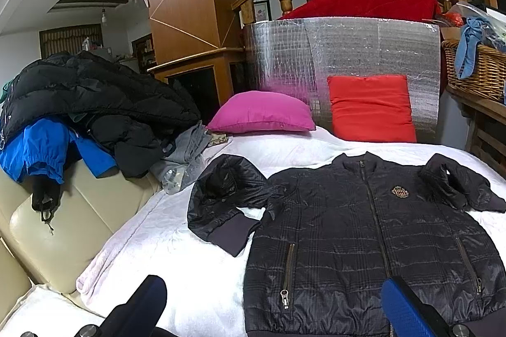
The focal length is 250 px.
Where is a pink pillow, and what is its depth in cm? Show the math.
Pixel: (253, 110)
Edge pixels: (216, 112), (310, 110)
Size in the image = sqrt((310 - 216)^2 + (112 - 110)^2) = 94 px
Actual size ≈ 35.2 cm
Depth = focal length * actual size / size in the image = 250 * 35.2 / 94 = 93.6 cm
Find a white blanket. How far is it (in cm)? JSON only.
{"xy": [203, 278], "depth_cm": 45.4}
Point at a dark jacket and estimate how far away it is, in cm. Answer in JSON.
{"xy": [345, 225], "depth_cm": 49.9}
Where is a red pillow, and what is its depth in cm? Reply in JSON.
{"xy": [370, 108], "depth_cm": 103.5}
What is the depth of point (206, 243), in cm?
53.3
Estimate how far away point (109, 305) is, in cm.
44.1
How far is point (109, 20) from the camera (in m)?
2.956
